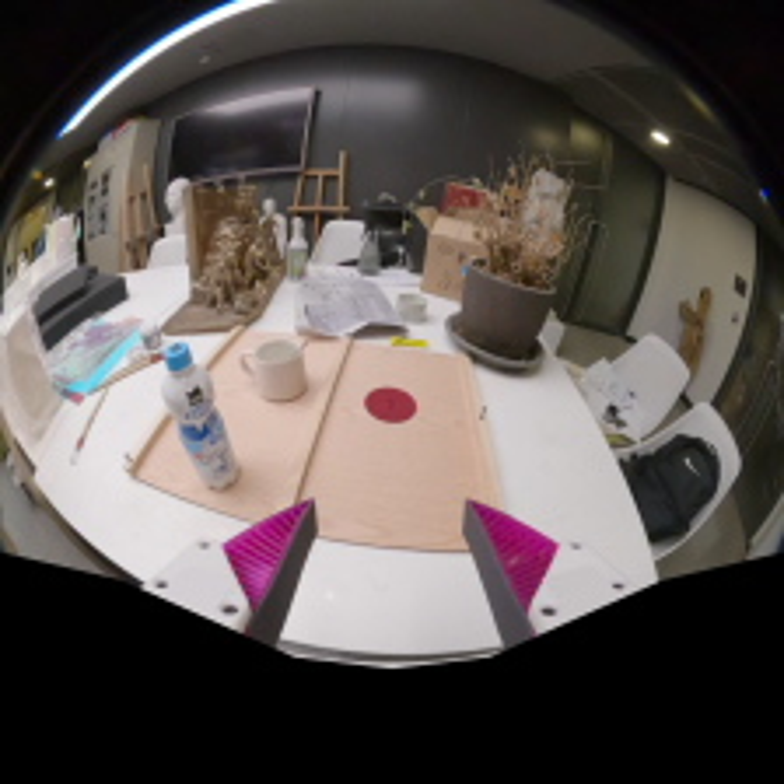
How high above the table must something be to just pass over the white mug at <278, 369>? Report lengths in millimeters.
83 mm.
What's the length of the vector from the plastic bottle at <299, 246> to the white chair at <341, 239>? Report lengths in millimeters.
1007 mm.
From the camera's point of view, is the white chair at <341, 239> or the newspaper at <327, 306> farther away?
The white chair.
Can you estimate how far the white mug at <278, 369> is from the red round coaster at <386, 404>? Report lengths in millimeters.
197 mm.
